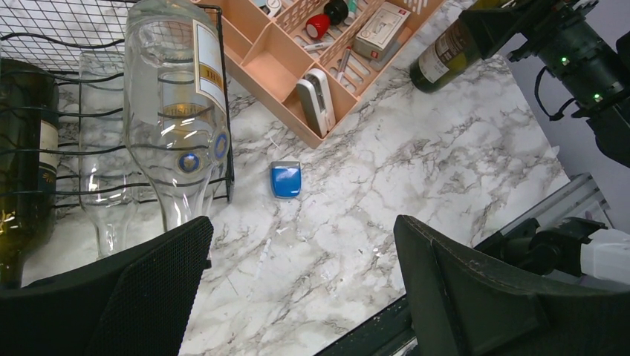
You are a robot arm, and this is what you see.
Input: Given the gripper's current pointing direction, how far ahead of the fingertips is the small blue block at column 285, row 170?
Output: 0.231 metres
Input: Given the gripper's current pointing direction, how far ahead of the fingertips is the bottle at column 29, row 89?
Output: 0.227 metres
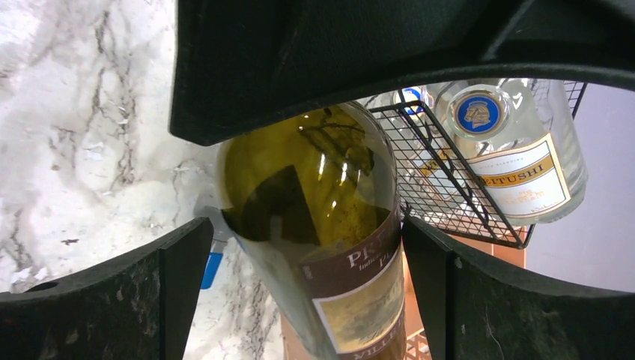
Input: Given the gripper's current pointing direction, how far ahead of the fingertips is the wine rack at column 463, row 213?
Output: 0.100 metres
